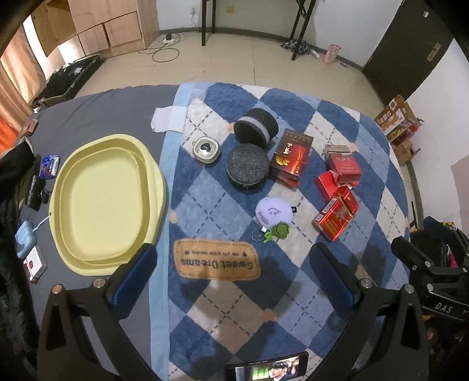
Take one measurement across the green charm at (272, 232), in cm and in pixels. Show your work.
True span ≈ 4.4 cm
Edges: (263, 235), (289, 229)
Apparent span = sqrt((289 - 263)^2 + (235 - 229)^2) = 27 px
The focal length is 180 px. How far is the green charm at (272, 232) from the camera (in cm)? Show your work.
Distance = focal length * true span / apparent span = 180 * 4.4 / 27 = 29.3 cm
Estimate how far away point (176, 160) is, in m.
0.307
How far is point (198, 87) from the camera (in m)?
0.353
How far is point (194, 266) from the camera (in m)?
0.267
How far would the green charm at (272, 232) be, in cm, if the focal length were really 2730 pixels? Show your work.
Distance = focal length * true span / apparent span = 2730 * 4.4 / 27 = 444.9 cm
